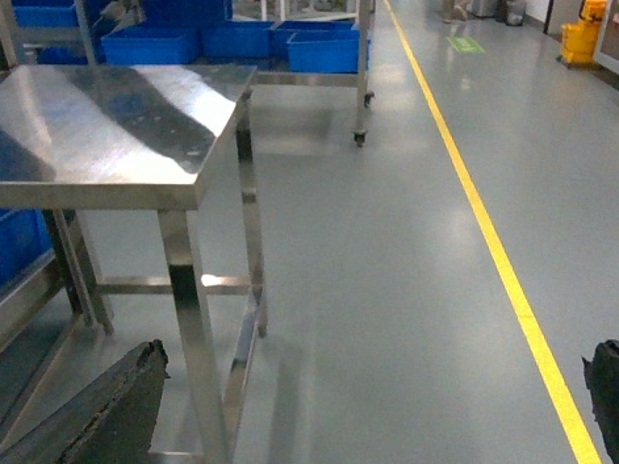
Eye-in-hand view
How far into the scene is the spot at pixel (x=327, y=430), counting from the camera?
~1.27 meters
depth from camera for the spot at pixel (x=214, y=79)
~1.09 meters
Determine whether the spot at pixel (x=82, y=342) is positioned at a distance of less than 1 meter from the camera. Write 1 for yes and 0 for no.
0
What's the distance from my viewpoint to the spot at pixel (x=314, y=430)?
~1.27 meters
